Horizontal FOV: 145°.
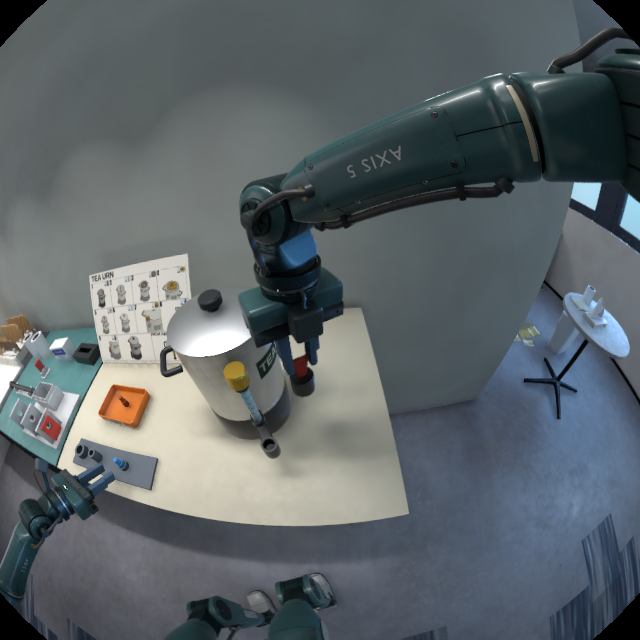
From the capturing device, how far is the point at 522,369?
4.729ft

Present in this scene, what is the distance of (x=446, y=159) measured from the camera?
103 mm

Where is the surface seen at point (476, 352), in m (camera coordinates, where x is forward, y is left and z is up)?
(1.023, -0.732, -0.152)

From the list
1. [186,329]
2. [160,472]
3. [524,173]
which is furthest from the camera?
[160,472]

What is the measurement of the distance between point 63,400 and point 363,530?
129.5 cm

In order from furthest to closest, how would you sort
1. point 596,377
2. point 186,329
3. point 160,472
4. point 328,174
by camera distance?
point 596,377
point 160,472
point 186,329
point 328,174

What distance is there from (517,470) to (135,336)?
185.5 centimetres

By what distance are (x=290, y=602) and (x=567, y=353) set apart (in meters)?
2.580

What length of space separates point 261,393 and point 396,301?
0.566 m

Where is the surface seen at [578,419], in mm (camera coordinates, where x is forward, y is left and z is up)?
(1020, -1840, -708)

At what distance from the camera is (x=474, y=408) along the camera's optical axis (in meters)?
1.280

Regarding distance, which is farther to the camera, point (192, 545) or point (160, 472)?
point (192, 545)

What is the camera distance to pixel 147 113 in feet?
1.242

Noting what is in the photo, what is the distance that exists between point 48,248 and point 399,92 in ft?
4.190

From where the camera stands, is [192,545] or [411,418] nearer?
[192,545]

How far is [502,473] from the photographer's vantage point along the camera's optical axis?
93.7cm

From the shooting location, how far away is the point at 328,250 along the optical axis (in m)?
0.686

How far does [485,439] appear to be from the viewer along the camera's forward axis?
3.657 feet

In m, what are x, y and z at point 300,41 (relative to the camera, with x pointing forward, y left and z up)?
(0.317, 0.044, 0.624)

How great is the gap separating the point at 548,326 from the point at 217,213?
276.9 cm

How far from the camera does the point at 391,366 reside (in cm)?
103.4

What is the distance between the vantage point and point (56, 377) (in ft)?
1.897

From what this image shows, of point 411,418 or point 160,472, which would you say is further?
point 411,418
